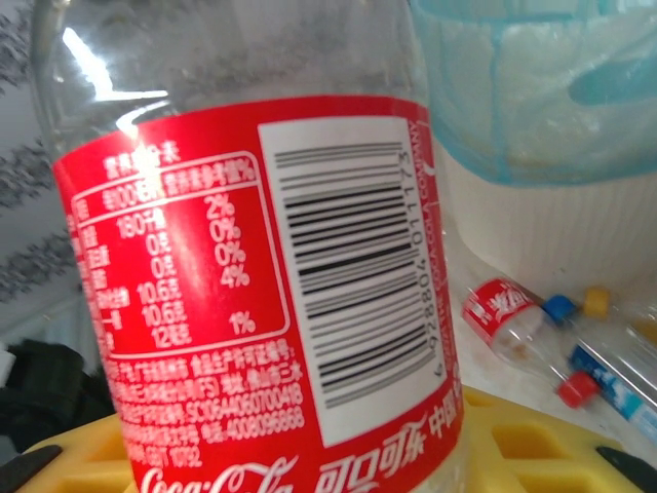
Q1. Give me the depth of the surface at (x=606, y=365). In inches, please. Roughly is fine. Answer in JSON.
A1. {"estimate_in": 13}

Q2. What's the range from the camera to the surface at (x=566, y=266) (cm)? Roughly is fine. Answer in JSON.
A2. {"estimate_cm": 38}

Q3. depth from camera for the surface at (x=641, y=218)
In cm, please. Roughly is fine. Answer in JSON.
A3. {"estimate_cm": 32}

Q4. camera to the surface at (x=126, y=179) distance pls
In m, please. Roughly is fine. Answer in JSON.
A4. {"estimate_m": 0.05}

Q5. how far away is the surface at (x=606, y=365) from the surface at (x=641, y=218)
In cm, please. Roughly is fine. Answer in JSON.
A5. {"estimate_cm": 12}

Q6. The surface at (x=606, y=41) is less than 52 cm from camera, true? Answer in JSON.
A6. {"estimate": true}

